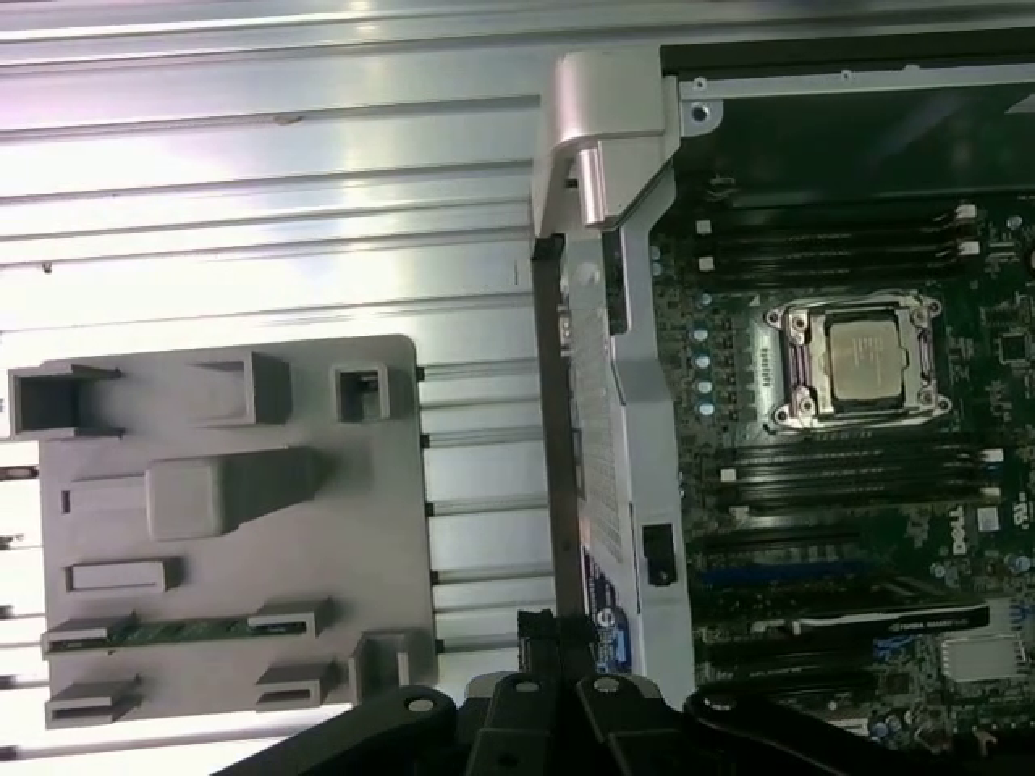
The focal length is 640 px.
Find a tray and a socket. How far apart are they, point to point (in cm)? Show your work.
Tray: at (228, 566), depth ≈ 36.2 cm
Socket: at (856, 361), depth ≈ 35.5 cm
Difference in the image plane ≈ 37.1 cm
Depth difference = 36.2 − 35.5 = 0.7 cm
Straight-line distance = √(difference in the image plane² + depth difference²) = √(37.1² + 0.7²) = 37.1 cm
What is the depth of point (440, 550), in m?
0.37
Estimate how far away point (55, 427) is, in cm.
34.7
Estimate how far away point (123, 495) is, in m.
0.35
